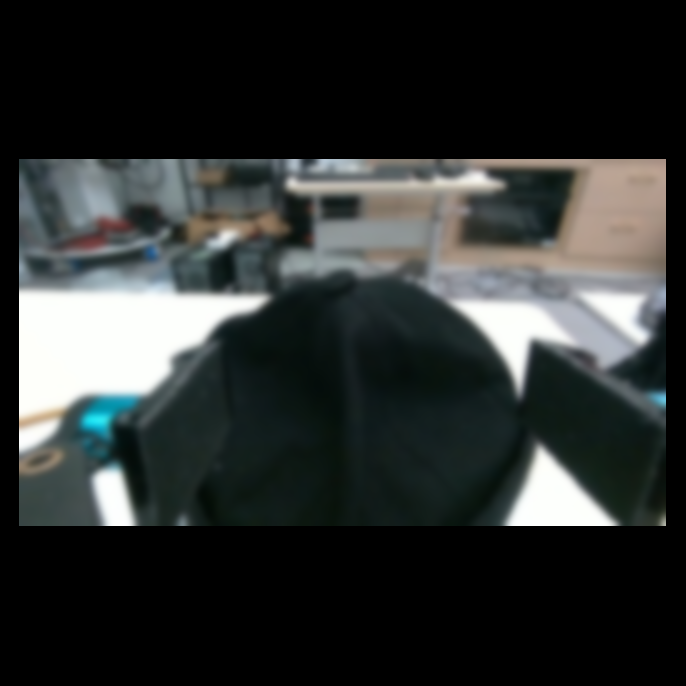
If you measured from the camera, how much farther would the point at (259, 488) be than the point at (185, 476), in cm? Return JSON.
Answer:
{"estimate_cm": 7.6}
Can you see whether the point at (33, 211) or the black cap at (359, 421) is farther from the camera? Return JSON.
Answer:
{"estimate": "point at (33, 211)"}
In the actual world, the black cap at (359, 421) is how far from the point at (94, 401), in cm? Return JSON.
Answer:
{"estimate_cm": 9.5}
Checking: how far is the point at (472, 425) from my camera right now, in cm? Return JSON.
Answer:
{"estimate_cm": 18.3}
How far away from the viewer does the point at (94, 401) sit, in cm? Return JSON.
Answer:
{"estimate_cm": 7.6}
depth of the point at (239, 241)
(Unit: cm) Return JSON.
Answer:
{"estimate_cm": 180.2}
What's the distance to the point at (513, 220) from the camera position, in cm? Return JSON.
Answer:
{"estimate_cm": 233.0}
